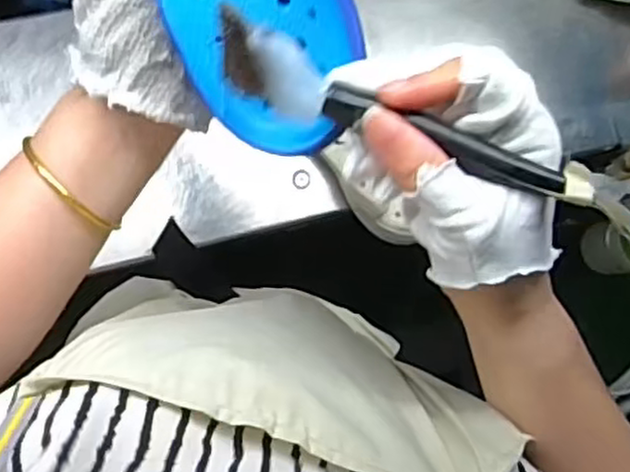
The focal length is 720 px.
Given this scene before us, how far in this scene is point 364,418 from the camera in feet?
0.950

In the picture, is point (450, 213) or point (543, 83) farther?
point (543, 83)

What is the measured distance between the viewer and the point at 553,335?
1.045 ft

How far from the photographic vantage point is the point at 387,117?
10.92 inches

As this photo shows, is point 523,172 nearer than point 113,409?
No

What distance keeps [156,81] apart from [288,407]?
0.509 feet

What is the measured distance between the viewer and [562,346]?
1.056 ft

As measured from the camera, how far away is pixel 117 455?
0.245m

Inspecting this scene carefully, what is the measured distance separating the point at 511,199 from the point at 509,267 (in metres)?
0.027

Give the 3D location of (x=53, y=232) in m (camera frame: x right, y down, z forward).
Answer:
(-0.124, -0.001, 0.342)

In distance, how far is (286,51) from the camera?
28.3cm

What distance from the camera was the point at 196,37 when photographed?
0.309 meters

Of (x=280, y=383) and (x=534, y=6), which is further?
(x=534, y=6)

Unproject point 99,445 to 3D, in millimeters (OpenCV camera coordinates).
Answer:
(-74, 72, 243)

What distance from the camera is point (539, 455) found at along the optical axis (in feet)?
1.064

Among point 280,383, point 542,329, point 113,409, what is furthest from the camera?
point 542,329

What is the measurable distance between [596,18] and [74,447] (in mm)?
706

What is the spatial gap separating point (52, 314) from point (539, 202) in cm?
23.3

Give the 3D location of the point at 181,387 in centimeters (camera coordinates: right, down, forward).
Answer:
(-5.1, 5.8, 27.2)

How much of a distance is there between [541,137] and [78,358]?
0.671 ft

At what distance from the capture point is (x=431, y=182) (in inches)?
10.77

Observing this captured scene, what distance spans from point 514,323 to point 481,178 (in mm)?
70

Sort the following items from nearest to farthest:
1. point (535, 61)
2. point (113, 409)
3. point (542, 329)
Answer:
point (113, 409), point (542, 329), point (535, 61)
